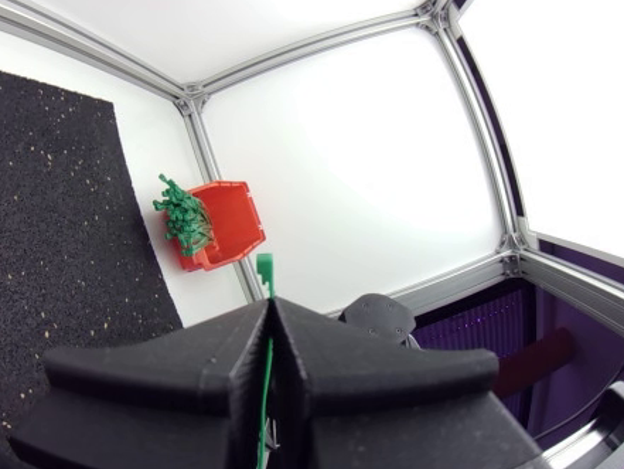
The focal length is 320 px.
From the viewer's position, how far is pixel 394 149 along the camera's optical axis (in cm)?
80.5

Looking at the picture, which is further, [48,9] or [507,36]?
[507,36]

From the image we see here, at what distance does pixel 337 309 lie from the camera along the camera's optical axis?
886mm

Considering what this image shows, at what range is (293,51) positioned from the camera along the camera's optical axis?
29.34 inches

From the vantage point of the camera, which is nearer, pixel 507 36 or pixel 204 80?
pixel 507 36

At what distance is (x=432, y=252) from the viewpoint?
845mm

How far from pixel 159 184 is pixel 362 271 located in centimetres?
56.1

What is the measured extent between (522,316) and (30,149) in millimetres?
3382

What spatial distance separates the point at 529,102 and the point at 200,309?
0.828 m

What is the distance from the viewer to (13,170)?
21.9 cm

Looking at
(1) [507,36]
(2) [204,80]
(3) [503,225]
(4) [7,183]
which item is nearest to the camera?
(4) [7,183]

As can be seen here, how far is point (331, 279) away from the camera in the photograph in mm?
873

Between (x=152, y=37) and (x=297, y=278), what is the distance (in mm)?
693

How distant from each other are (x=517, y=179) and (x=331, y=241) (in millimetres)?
540

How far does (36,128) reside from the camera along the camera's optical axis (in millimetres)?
259

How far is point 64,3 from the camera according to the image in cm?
26.9

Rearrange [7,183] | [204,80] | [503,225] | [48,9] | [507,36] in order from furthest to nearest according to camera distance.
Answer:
[503,225]
[204,80]
[507,36]
[48,9]
[7,183]

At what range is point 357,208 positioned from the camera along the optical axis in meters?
0.837

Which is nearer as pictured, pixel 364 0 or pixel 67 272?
pixel 67 272

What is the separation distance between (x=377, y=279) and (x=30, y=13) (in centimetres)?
93.9

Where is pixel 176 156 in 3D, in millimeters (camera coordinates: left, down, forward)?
(311, -180, 678)

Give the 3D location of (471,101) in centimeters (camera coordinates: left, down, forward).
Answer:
(-44.5, -34.8, 74.1)

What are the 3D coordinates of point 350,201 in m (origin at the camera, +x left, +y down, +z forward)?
(-0.101, -0.084, 0.834)
